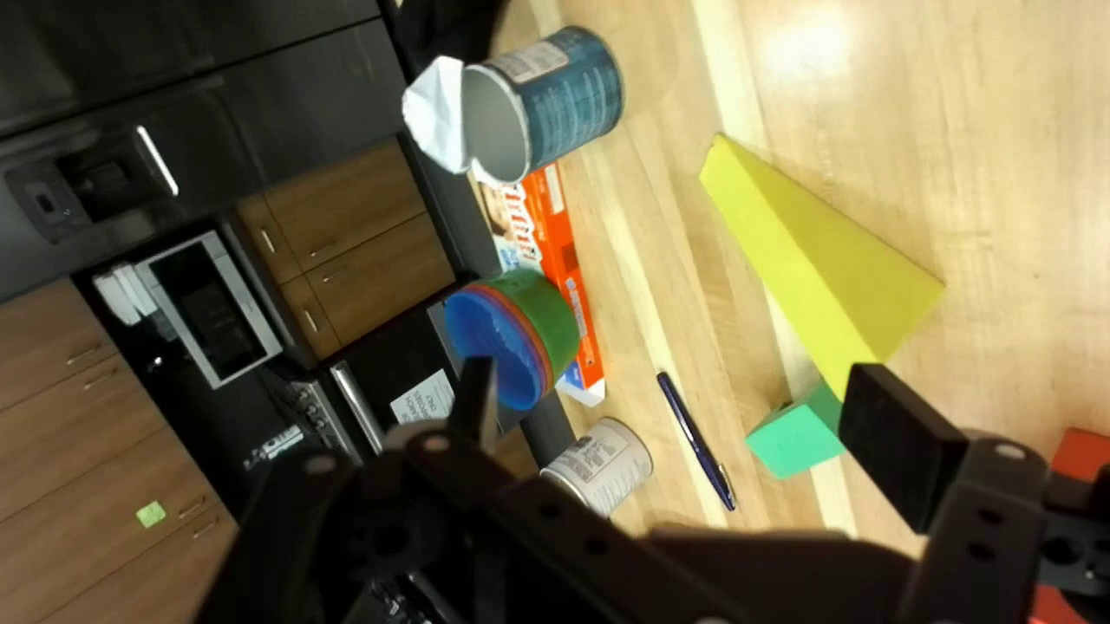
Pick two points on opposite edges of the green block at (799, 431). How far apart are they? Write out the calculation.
Real size ≈ 4.1 cm
Edge pixels: (784, 407), (819, 462)
Apparent size = √((819 - 784)² + (462 - 407)²) = 65 px
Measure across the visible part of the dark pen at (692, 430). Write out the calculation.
Real size ≈ 14.5 cm
Edge pixels: (661, 371), (734, 509)
Apparent size = √((734 - 661)² + (509 - 371)²) = 156 px
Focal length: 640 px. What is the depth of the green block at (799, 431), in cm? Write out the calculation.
Depth = focal length × real size / apparent size = 640 × 4.1 / 65 = 40.4 cm
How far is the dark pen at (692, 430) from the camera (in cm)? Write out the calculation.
Depth = focal length × real size / apparent size = 640 × 14.5 / 156 = 59.5 cm
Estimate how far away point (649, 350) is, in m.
0.550
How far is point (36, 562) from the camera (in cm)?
235.4
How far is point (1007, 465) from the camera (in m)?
0.110
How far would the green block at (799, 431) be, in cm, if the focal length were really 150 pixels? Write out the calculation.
Depth = focal length × real size / apparent size = 150 × 4.1 / 65 = 9.5 cm
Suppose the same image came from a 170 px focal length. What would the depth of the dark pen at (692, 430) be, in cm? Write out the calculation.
Depth = focal length × real size / apparent size = 170 × 14.5 / 156 = 15.8 cm
